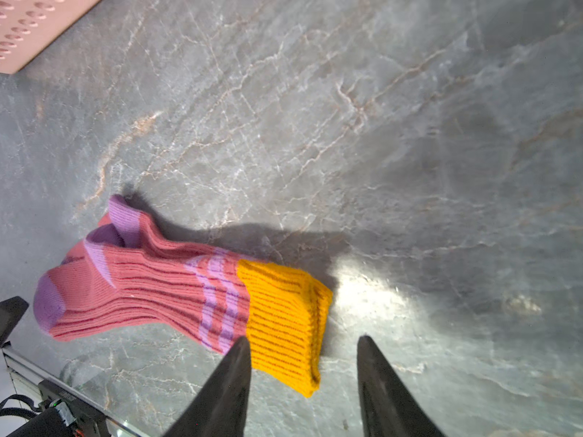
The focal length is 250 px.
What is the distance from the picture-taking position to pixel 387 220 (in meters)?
0.11

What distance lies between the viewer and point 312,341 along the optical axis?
128 millimetres

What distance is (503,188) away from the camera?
0.09 m

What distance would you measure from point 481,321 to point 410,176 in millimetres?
65

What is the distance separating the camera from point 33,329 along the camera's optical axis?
0.41 m

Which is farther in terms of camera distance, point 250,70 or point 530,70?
point 250,70

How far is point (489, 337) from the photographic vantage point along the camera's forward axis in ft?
0.34

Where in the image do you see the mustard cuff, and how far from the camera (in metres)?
(283,314), 0.128 metres

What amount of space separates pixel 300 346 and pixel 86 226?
0.827ft

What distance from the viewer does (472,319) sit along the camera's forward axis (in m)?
0.10

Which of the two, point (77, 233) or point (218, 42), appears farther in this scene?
point (77, 233)

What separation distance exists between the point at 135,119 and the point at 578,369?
0.894 ft

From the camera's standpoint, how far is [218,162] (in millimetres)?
155

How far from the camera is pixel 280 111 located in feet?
0.42

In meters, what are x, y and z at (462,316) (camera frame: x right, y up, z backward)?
(0.075, -0.040, -0.106)

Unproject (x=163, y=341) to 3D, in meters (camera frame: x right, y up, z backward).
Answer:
(-0.115, -0.104, -0.229)

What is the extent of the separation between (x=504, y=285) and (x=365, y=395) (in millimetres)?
69

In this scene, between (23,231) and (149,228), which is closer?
(149,228)
